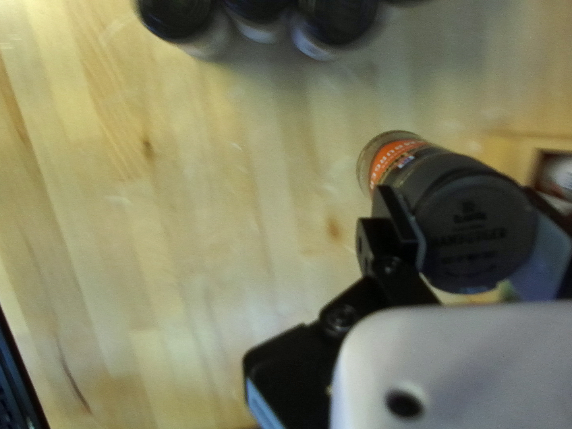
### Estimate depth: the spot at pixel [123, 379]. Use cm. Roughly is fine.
approximately 41 centimeters

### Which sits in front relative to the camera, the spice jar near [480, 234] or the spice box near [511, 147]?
the spice jar

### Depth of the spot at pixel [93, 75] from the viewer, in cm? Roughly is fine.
approximately 33 centimeters

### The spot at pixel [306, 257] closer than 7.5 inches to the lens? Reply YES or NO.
NO

